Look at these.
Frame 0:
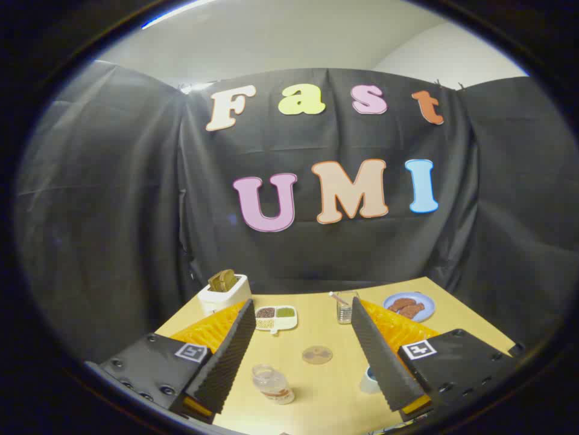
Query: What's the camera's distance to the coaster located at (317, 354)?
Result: Approximately 38.3 centimetres.
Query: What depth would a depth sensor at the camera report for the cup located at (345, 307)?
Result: Approximately 55.1 centimetres.
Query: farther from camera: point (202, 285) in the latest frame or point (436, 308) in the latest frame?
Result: Point (202, 285) in the latest frame.
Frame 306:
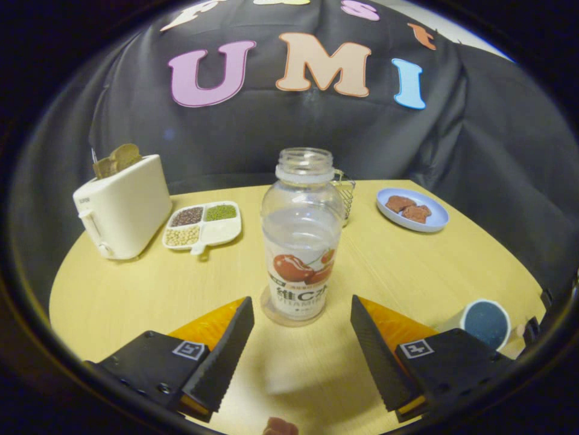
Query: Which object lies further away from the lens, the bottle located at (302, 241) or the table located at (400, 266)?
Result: The table.
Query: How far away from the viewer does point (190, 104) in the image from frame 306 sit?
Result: Approximately 46.6 centimetres.
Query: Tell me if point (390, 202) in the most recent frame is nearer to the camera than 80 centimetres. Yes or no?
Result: Yes.
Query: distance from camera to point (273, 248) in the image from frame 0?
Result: Approximately 90.1 centimetres.
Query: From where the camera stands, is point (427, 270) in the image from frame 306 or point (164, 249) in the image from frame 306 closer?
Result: Point (427, 270) in the image from frame 306.
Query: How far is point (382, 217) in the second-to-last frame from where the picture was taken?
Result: Approximately 83.6 centimetres.
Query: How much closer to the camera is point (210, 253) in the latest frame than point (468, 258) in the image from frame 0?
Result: 43.8 centimetres.
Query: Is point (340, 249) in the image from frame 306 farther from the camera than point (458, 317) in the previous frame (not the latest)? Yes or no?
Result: No.
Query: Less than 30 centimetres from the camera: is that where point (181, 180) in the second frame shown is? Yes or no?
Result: No.
